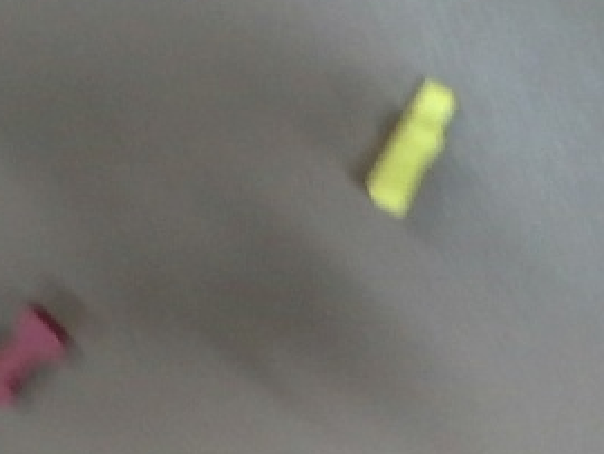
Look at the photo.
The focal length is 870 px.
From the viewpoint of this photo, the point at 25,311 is 0.256 m away.
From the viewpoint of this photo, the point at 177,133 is 0.245 m away.
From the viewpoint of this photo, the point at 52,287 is 0.255 m away.
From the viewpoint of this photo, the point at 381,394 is 0.259 m away.
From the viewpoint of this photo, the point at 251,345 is 0.257 m away.
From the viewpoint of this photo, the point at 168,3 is 0.239 m away.
